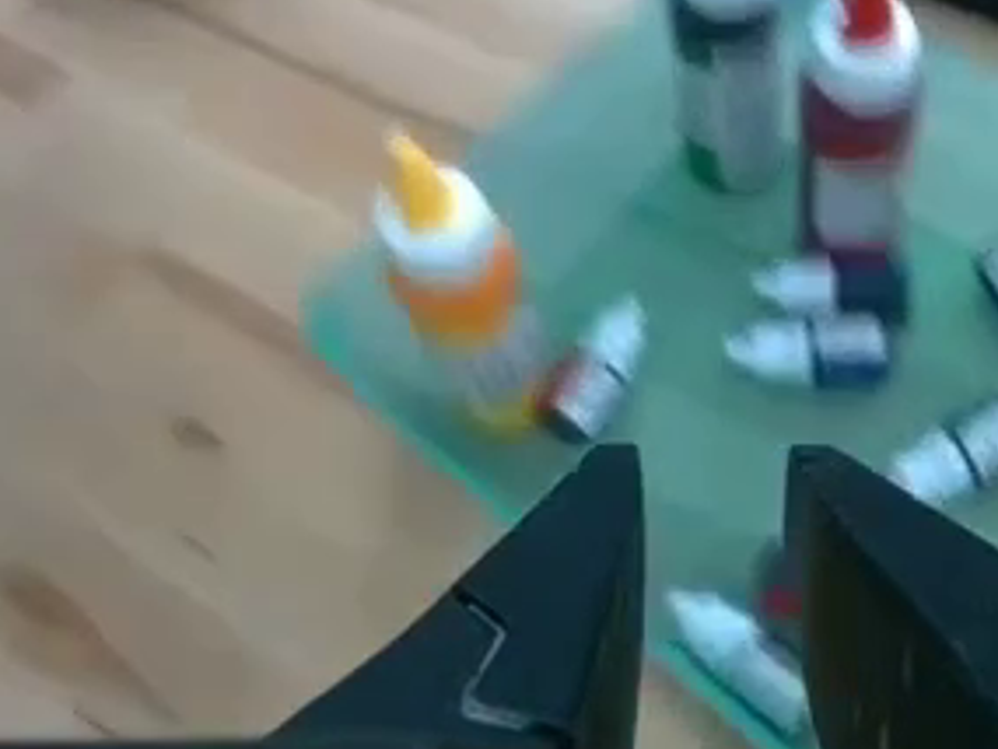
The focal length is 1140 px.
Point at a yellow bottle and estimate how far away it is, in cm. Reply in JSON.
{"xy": [449, 278], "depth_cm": 28.3}
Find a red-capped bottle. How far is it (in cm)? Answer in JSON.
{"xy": [863, 57], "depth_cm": 29.5}
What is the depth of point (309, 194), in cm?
41.6
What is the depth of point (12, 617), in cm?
34.3
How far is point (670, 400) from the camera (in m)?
0.356
